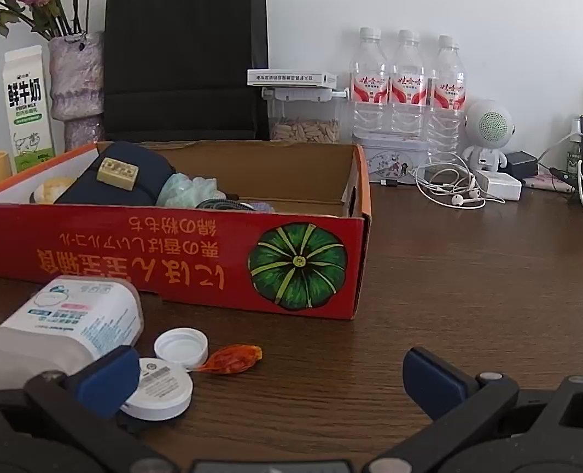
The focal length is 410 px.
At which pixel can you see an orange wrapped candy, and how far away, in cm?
<231, 359>, 20.7 centimetres
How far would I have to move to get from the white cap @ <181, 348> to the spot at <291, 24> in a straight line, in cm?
58.0 centimetres
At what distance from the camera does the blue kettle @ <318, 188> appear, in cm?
Not in the image
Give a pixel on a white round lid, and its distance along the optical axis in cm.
<159, 389>, 17.7 centimetres
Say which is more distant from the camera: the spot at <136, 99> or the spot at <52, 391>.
The spot at <136, 99>
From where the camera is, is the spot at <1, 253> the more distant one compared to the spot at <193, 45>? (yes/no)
No
